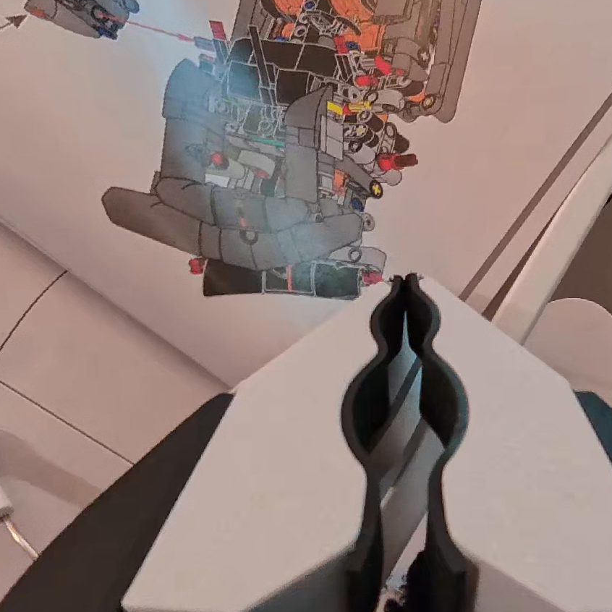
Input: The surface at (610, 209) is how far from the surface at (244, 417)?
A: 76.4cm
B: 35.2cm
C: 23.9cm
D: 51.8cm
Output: B
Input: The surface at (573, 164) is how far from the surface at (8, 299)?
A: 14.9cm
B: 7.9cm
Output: A
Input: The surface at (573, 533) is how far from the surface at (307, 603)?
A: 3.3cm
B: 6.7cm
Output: A
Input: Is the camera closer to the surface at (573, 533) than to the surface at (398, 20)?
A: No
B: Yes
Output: B
